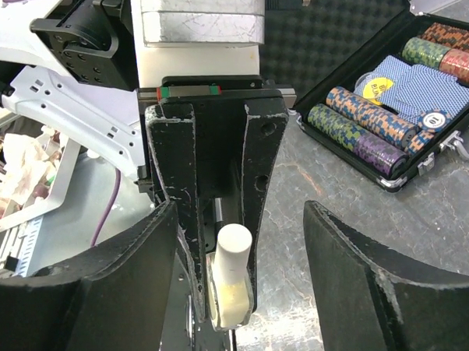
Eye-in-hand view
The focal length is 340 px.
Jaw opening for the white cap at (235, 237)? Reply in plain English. Close to 1.5 centimetres.
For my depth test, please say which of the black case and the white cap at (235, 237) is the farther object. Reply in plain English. My answer is the black case.
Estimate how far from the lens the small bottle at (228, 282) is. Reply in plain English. It's about 16.5 centimetres away.
